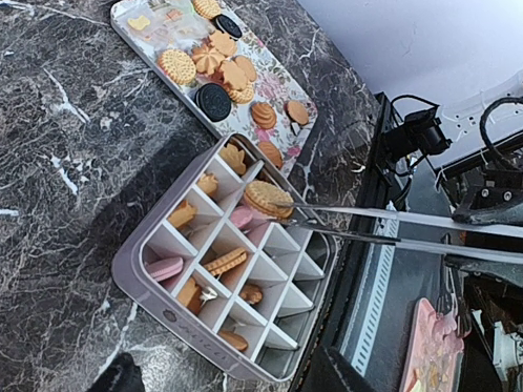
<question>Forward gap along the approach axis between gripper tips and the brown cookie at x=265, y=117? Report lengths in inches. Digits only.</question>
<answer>15.9</answer>
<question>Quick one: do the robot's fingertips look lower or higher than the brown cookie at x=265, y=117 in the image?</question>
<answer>lower</answer>
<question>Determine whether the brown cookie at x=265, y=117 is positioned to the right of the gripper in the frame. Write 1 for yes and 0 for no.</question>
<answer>1</answer>
